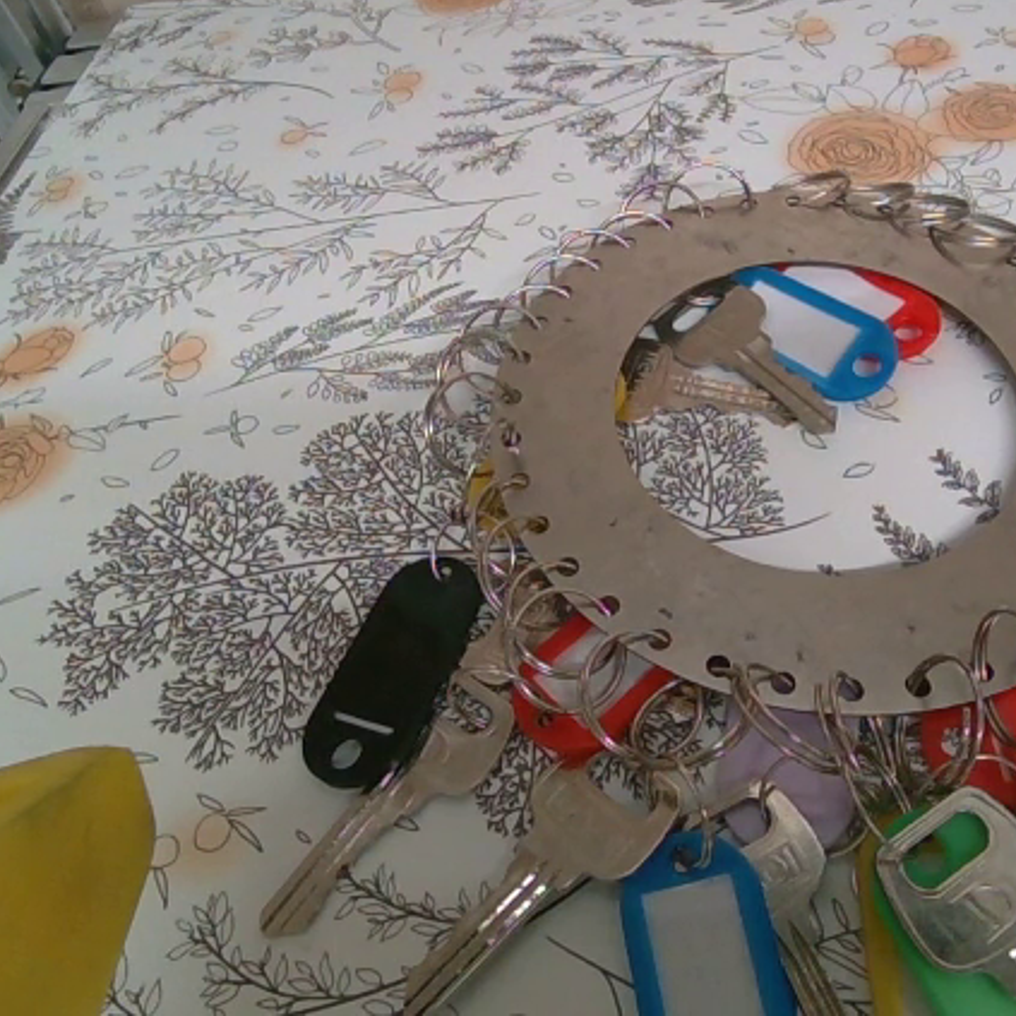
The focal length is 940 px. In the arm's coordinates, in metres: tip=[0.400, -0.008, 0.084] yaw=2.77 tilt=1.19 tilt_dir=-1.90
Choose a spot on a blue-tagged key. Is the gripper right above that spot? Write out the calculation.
Blue-tagged key: at (700, 937)
Spot straight below the gripper: (660, 952)
Gap right in the image ≈ 0.007 m
Gap up in the image ≈ 0.003 m
Image right, in the arm's axes = (cos(yaw), sin(yaw)) = (cos(2.77), sin(2.77)) = (-0.932, 0.363)
Image up, in the arm's axes = (-sin(yaw), cos(yaw)) = (-0.363, -0.932)
Move = gap right * image right + gap up * image up = 0.007 * (-0.932, 0.363) + 0.003 * (-0.363, -0.932) = (-0.008, 0.000) m
Goal = tip + move = (0.400, -0.008) + (-0.008, 0.000) = (0.392, -0.008) m
Distance to move = sqrt((-0.008)^2 + 0.000^2) = 0.008 m
Lined up (within 0.02 m)? 0.008 < 0.02, so yes
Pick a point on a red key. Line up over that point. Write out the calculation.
Red key: at (563, 733)
Spot straight below the gripper: (660, 952)
Gap right in the image ≈ -0.015 m
Gap up in the image ≈ 0.035 m
Image right, in the arm's axes = (cos(yaw), sin(yaw)) = (cos(2.77), sin(2.77)) = (-0.932, 0.363)
Image up, in the arm's axes = (-sin(yaw), cos(yaw)) = (-0.363, -0.932)
Move = gap right * image right + gap up * image up = -0.015 * (-0.932, 0.363) + 0.035 * (-0.363, -0.932) = (0.001, -0.038) m
Goal = tip + move = (0.400, -0.008) + (0.001, -0.038) = (0.401, -0.046) m
Distance to move = sqrt(0.001^2 + (-0.038)^2) = 0.038 m
Lined up before moving (within 0.02 m)? 0.038 >= 0.02, so no
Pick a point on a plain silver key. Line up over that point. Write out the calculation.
Plain silver key: at (455, 757)
Spot straight below the gripper: (660, 952)
Gap right in the image ≈ -0.034 m
Gap up in the image ≈ 0.033 m
Image right, in the arm's axes = (cos(yaw), sin(yaw)) = (cos(2.77), sin(2.77)) = (-0.932, 0.363)
Image up, in the arm's axes = (-sin(yaw), cos(yaw)) = (-0.363, -0.932)
Move = gap right * image right + gap up * image up = -0.034 * (-0.932, 0.363) + 0.033 * (-0.363, -0.932) = (0.020, -0.043) m
Goal = tip + move = (0.400, -0.008) + (0.020, -0.043) = (0.420, -0.051) m
Distance to move = sqrt(0.020^2 + (-0.043)^2) = 0.047 m
Lined up before moving (within 0.02 m)? 0.047 >= 0.02, so no
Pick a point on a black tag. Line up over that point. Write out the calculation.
Black tag: at (371, 721)
Spot straight below the gripper: (660, 952)
Gap right in the image ≈ -0.049 m
Gap up in the image ≈ 0.039 m
Image right, in the arm's axes = (cos(yaw), sin(yaw)) = (cos(2.77), sin(2.77)) = (-0.932, 0.363)
Image up, in the arm's axes = (-sin(yaw), cos(yaw)) = (-0.363, -0.932)
Move = gap right * image right + gap up * image up = -0.049 * (-0.932, 0.363) + 0.039 * (-0.363, -0.932) = (0.032, -0.054) m
Goal = tip + move = (0.400, -0.008) + (0.032, -0.054) = (0.432, -0.062) m
Distance to move = sqrt(0.032^2 + (-0.054)^2) = 0.063 m
Lined up before moving (within 0.02 m)? 0.063 >= 0.02, so no
